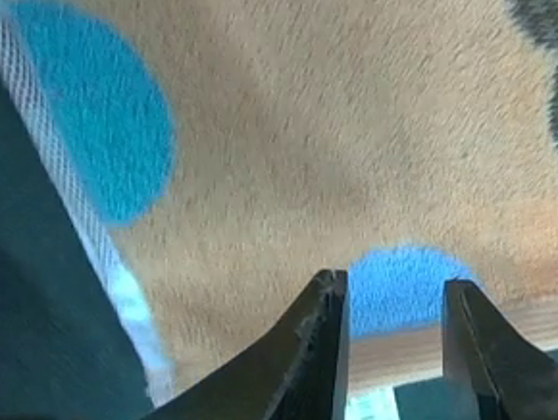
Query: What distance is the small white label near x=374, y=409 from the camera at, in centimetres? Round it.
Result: Maybe 22 cm.
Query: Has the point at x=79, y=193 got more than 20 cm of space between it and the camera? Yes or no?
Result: No
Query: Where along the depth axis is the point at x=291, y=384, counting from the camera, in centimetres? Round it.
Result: 9 cm or so.
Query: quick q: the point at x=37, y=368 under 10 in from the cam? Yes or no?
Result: Yes
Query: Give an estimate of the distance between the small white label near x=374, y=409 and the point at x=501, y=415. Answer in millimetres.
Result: Somewhere around 146 mm.
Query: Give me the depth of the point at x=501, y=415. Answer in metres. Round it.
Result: Somewhere near 0.08 m.
